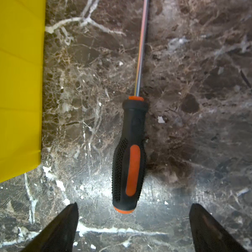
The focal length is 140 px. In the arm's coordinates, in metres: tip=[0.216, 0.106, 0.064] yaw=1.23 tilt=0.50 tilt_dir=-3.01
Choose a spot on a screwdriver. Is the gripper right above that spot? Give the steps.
Screwdriver: at (130, 157)
Spot straight below the gripper: (139, 190)
Offset right in the picture ≈ -0.006 m
Offset up in the picture ≈ 0.026 m
Picture right, in the arm's axes = (cos(yaw), sin(yaw)) = (cos(1.23), sin(1.23)) = (0.334, 0.942)
Picture up, in the arm's axes = (-sin(yaw), cos(yaw)) = (-0.942, 0.334)
Move = offset right × picture right + offset up × picture up = -0.006 × (0.334, 0.942) + 0.026 × (-0.942, 0.334) = (-0.026, 0.003) m
Target = tip + move = (0.216, 0.106) + (-0.026, 0.003) = (0.190, 0.109) m
Distance to move = √((-0.026)² + 0.003²) = 0.026 m
Lined up (within 0.02 m)? 0.026 ≥ 0.02, so no
